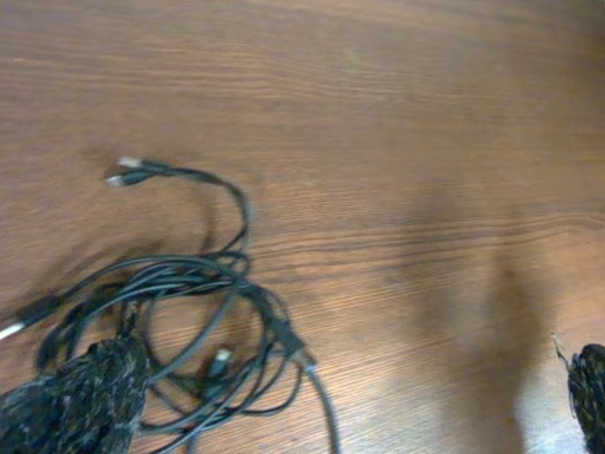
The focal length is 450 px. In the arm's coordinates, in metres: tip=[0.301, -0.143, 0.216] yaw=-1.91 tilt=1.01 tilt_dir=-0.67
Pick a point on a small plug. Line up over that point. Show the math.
Small plug: pixel (38, 310)
Going straight down, the gripper lands at: (201, 408)
Offset right in the image ≈ -0.096 m
Offset up in the image ≈ 0.048 m
Image right, in the arm's axes = (cos(yaw), sin(yaw)) = (cos(-1.91), sin(-1.91)) = (-0.333, -0.943)
Image up, in the arm's axes = (-sin(yaw), cos(yaw)) = (0.943, -0.333)
Move = offset right * image right + offset up * image up = -0.096 * (-0.333, -0.943) + 0.048 * (0.943, -0.333) = (0.077, 0.075) m
Target = tip + move = (0.301, -0.143) + (0.077, 0.075) = (0.378, -0.068) m
Distance to move = sqrt(0.077^2 + 0.075^2) = 0.107 m
Already lined up (within 0.02 m)? 0.107 >= 0.02, so no
